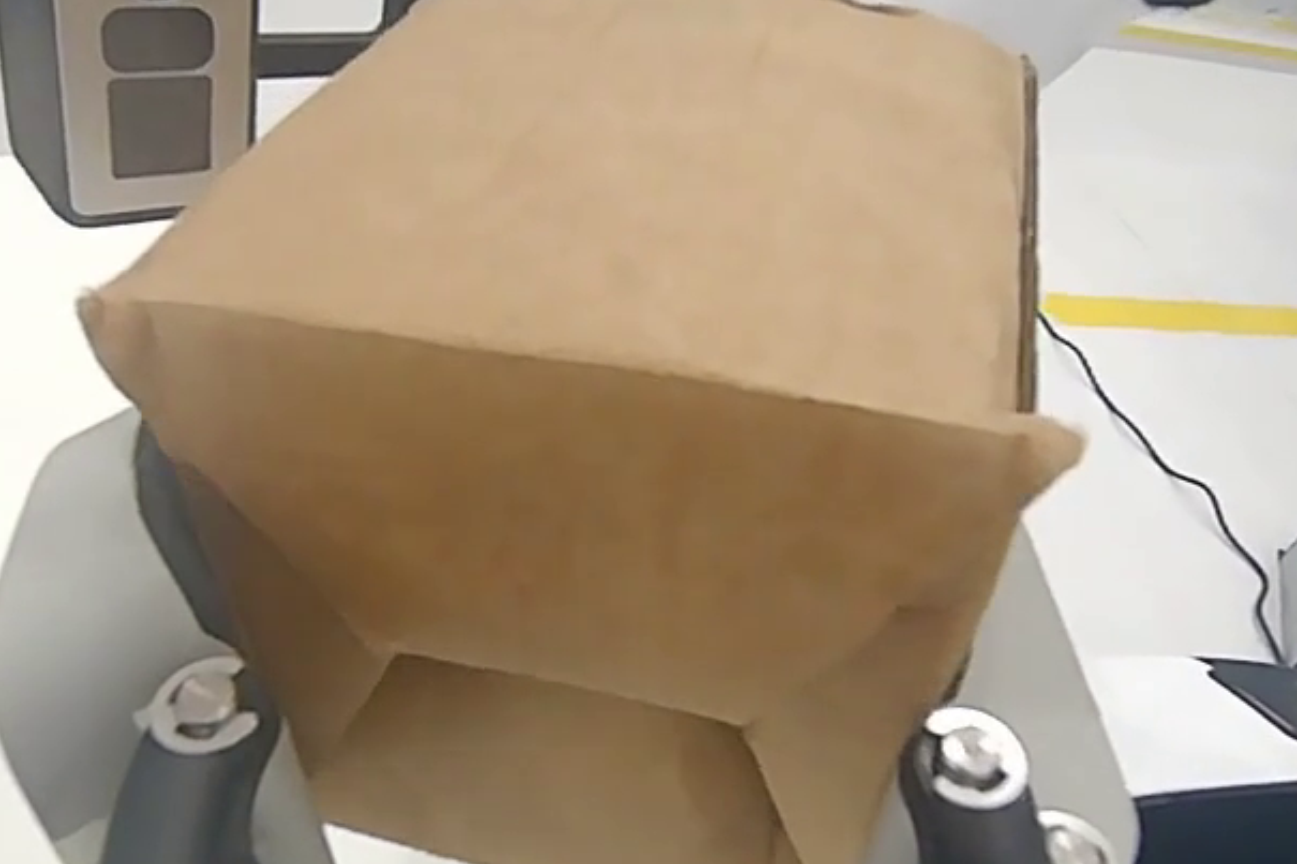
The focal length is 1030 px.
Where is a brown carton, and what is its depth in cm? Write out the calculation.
Location: (586, 384)
Opposite edges: (104, 291), (1017, 519)
Size in the image = √((1017 − 104)² + (519 − 291)²) = 941 px
Physical size ≈ 7.6 cm
Depth = focal length × physical size / size in the image = 1030 × 7.6 / 941 = 8.3 cm
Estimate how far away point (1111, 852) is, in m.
0.084
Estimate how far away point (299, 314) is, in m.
0.083
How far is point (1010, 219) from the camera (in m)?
0.094
